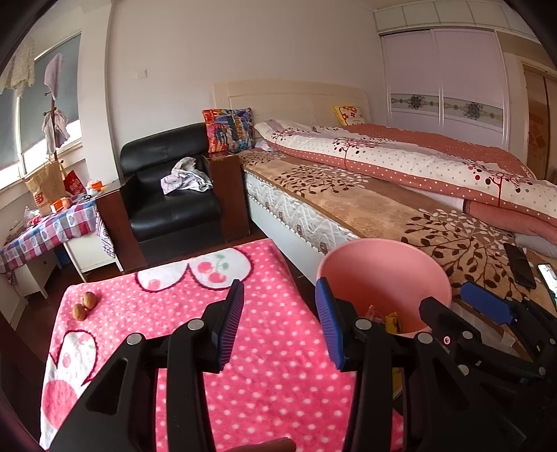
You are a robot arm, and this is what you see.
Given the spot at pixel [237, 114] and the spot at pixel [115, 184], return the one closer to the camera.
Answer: the spot at pixel [115, 184]
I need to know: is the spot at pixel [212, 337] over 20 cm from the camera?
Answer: Nope.
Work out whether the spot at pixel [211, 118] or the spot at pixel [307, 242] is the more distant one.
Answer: That would be the spot at pixel [211, 118].
